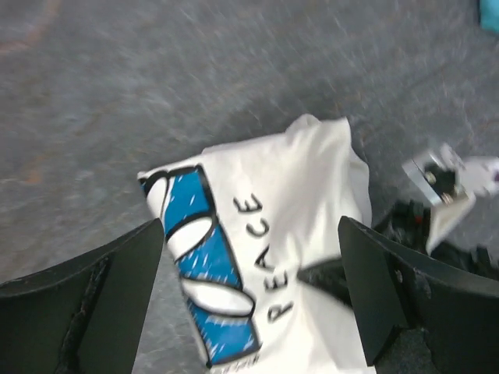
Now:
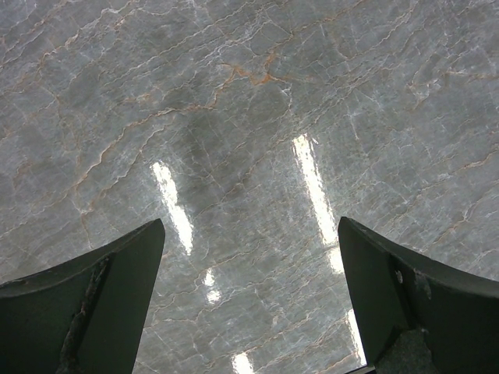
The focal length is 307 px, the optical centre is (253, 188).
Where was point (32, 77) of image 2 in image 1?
[94, 238]
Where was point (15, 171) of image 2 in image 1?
hidden
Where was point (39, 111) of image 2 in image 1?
hidden
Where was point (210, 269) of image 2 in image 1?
out of view
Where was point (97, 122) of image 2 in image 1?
hidden
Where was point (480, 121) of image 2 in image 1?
hidden
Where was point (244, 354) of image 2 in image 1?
out of view
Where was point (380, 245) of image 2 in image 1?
on the gripper
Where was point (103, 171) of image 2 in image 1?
hidden
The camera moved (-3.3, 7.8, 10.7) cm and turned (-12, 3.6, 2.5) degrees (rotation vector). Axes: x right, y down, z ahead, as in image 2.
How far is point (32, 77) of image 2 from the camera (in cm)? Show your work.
In image 1: (94, 238)
Lens distortion: small
With the camera's turn undone = (94, 238) rotated by (12, -3.6, -2.5) degrees = (72, 181)
Shift in y = 181 − 77 = 104 px
Pixels from centre = 181 − 188 = -7 px
Depth = (focal length × move down − pixels from centre × move ahead) / shift = (307 × 7.8 − (-7) × 10.7) / 104 = (2394.6 − (-74.9)) / 104 = 2469.5 / 104 = 23.7 cm
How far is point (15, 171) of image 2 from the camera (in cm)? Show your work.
In image 1: hidden, so can't triangulate
Depth ≈ 23.9 cm
